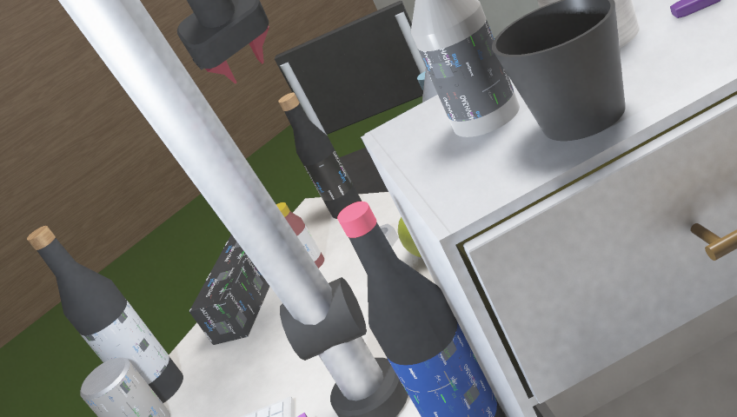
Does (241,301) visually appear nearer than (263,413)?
No

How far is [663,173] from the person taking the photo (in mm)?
515

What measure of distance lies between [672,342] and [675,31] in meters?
0.303

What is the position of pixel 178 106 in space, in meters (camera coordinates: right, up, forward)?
(-0.159, 0.086, 0.640)

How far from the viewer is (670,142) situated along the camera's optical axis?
1.662ft

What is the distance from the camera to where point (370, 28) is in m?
2.245

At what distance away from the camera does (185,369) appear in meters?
1.153

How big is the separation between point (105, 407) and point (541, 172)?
2.357 feet

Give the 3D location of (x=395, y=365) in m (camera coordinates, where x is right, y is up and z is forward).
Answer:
(0.026, -0.147, 0.716)

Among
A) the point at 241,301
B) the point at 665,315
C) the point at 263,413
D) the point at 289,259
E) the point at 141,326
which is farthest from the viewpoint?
the point at 241,301

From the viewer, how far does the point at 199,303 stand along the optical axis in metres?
1.148

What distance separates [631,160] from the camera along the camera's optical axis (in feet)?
1.665

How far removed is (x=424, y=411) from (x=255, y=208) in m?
0.256

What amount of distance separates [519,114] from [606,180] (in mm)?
124

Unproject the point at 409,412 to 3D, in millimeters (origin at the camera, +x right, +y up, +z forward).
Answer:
(47, -233, 873)

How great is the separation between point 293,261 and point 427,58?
0.891ft

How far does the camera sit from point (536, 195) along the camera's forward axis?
0.512m

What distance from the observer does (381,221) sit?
126.7 cm

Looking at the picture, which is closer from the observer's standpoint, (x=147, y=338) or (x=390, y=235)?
(x=147, y=338)

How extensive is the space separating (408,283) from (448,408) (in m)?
0.137

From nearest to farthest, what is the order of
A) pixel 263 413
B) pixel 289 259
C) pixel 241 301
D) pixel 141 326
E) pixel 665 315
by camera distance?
pixel 665 315, pixel 289 259, pixel 263 413, pixel 141 326, pixel 241 301

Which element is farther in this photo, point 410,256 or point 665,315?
point 410,256

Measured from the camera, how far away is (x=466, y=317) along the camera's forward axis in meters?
0.628
